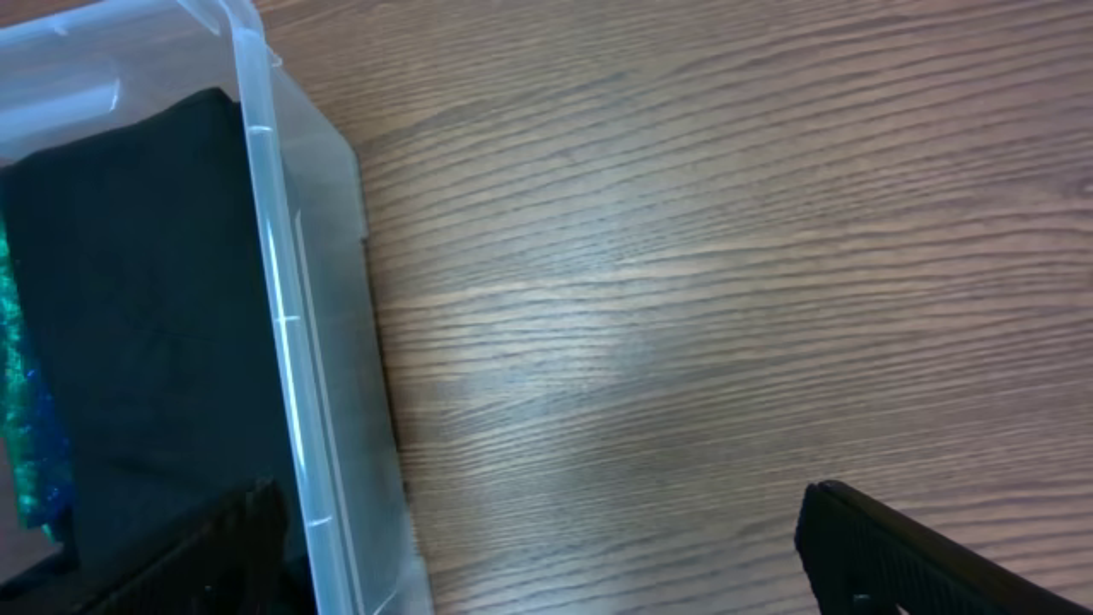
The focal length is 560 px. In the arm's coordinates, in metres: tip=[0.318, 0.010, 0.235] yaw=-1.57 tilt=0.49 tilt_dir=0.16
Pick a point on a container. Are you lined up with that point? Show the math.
Container: pixel (108, 60)
Going straight down, the gripper lands at: (577, 386)
Offset right in the image ~ -0.222 m
Offset up in the image ~ 0.160 m
Image right, in the arm's axes = (cos(yaw), sin(yaw)) = (cos(-1.57), sin(-1.57)) = (0.001, -1.000)
Image up, in the arm's axes = (-sin(yaw), cos(yaw)) = (1.000, 0.001)
Move = offset right * image right + offset up * image up = -0.222 * (0.001, -1.000) + 0.160 * (1.000, 0.001) = (0.160, 0.222) m
Target = tip + move = (0.318, 0.010) + (0.160, 0.222) = (0.478, 0.232) m
Length of the move = sqrt(0.160**2 + 0.222**2) = 0.274 m
Lined up (within 0.02 m)? 0.274 >= 0.02, so no
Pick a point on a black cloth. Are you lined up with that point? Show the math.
Black cloth: pixel (127, 204)
Going straight down, the gripper lands at: (577, 386)
Offset right in the image ~ -0.253 m
Offset up in the image ~ 0.103 m
Image right, in the arm's axes = (cos(yaw), sin(yaw)) = (cos(-1.57), sin(-1.57)) = (0.001, -1.000)
Image up, in the arm's axes = (-sin(yaw), cos(yaw)) = (1.000, 0.001)
Move = offset right * image right + offset up * image up = -0.253 * (0.001, -1.000) + 0.103 * (1.000, 0.001) = (0.103, 0.253) m
Target = tip + move = (0.318, 0.010) + (0.103, 0.253) = (0.421, 0.263) m
Length of the move = sqrt(0.103**2 + 0.253**2) = 0.273 m
Lined up (within 0.02 m)? 0.273 >= 0.02, so no
